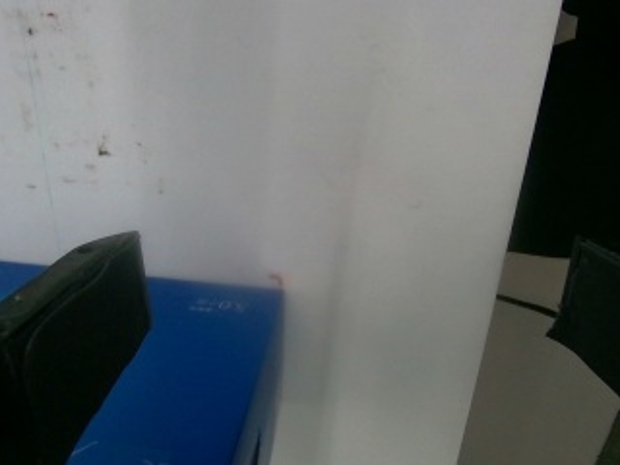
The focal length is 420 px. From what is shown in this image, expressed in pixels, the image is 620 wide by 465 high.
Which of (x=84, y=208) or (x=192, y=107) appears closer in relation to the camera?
(x=192, y=107)

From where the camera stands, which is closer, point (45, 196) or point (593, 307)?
point (593, 307)

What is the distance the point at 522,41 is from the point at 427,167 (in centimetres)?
8.2

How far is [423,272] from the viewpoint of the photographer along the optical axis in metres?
0.27

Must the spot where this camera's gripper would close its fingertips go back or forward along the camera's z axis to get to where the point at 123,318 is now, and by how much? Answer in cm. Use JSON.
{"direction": "back", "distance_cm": 3.0}

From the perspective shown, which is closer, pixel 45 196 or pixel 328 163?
pixel 328 163

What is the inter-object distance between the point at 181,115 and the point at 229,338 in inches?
5.27

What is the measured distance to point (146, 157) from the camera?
26.2cm

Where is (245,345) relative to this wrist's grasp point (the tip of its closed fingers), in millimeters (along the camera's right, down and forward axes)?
(-44, 53, 112)

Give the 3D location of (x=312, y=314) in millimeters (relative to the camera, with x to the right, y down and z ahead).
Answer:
(2, 57, 291)

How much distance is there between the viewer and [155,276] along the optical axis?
0.29 meters

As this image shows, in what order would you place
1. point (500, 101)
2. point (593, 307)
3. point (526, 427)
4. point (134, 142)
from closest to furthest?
1. point (593, 307)
2. point (500, 101)
3. point (134, 142)
4. point (526, 427)

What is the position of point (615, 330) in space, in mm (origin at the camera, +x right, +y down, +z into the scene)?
(57, 18, 78)

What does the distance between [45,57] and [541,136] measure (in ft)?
1.22

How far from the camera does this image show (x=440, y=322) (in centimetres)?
28.5

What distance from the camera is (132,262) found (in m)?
0.09

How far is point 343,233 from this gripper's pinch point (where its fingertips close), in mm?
156

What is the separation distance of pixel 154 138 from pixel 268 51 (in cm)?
8.7

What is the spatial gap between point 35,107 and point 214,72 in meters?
0.12

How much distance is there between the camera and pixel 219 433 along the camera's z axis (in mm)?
170

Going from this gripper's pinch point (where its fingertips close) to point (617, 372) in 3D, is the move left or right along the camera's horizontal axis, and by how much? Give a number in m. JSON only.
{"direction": "right", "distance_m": 0.048}

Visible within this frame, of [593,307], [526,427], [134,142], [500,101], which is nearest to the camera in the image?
[593,307]

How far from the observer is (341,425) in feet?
1.06

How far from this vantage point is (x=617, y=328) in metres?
0.08

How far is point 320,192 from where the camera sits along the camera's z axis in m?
0.26

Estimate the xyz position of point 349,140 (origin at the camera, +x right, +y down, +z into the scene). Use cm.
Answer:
(2.3, -5.5, 24.9)

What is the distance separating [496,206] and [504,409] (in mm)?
1125
